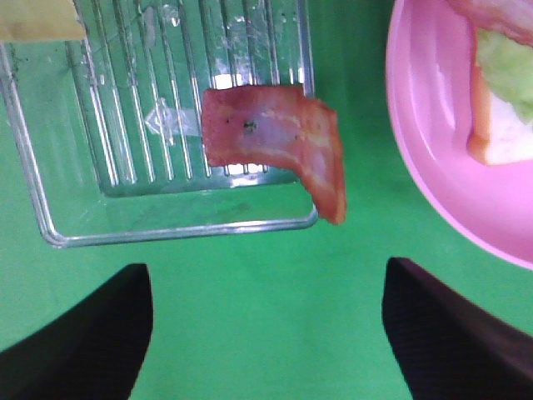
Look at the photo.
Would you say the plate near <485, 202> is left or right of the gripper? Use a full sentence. Relative to the gripper, the plate near <485, 202> is on the right.
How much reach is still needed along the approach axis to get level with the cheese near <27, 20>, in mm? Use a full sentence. To be level with the cheese near <27, 20>, the gripper must still advance 95 millimeters.
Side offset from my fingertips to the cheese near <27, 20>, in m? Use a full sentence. Relative to the jaws, the side-to-side position of the cheese near <27, 20> is 0.103 meters left.
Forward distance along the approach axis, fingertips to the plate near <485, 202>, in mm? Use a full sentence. The along-axis distance from the fingertips to the plate near <485, 202> works out to 97 millimeters.
